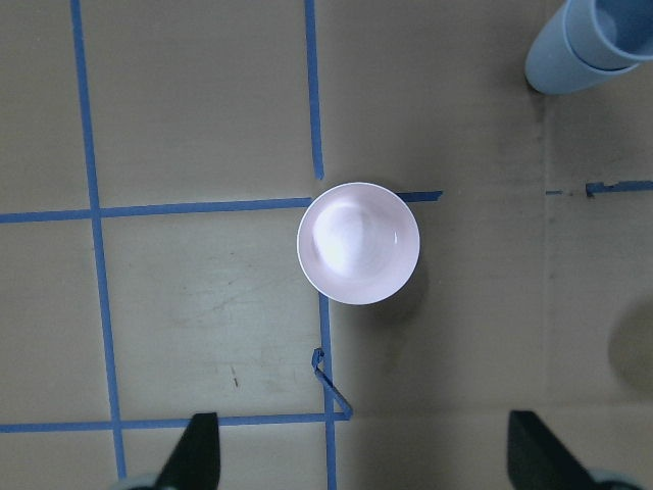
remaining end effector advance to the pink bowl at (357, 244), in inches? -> 13.5
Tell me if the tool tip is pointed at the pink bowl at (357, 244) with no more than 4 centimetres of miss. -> Yep
